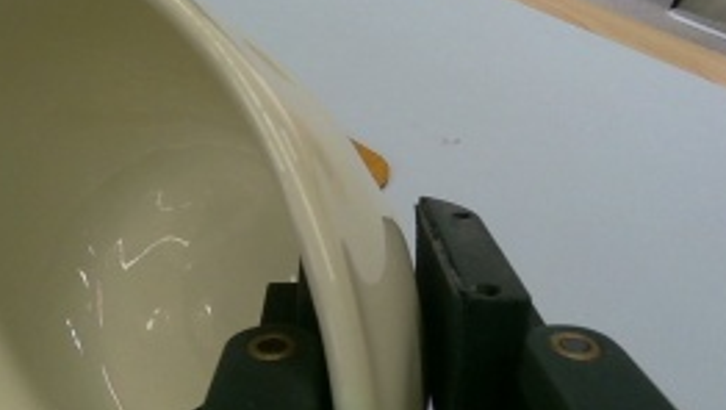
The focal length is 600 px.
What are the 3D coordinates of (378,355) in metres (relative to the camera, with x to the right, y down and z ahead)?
(0.002, 0.018, 0.072)

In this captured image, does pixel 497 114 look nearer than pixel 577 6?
Yes

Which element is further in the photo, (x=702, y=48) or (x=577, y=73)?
(x=702, y=48)

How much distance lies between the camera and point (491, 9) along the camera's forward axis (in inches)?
16.04

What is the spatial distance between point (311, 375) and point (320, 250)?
14 mm

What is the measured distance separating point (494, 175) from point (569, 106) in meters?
0.076

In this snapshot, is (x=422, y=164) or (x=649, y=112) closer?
(x=422, y=164)

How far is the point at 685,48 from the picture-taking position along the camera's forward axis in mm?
425

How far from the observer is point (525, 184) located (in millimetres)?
300

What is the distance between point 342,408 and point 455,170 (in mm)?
245

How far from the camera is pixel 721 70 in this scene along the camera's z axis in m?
0.410

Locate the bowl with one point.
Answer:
(29, 300)

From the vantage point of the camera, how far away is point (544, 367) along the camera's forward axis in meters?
0.067

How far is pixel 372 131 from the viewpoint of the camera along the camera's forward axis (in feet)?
1.041

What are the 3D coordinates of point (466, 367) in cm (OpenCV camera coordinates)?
(1.3, 2.0, 7.5)

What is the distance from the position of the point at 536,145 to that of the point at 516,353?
260mm

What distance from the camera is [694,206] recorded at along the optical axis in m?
0.298

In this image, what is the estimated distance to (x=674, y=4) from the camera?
174.2cm
